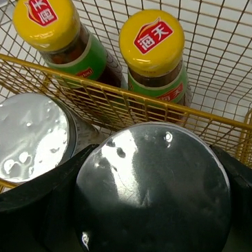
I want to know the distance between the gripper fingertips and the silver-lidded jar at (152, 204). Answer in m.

0.060 metres

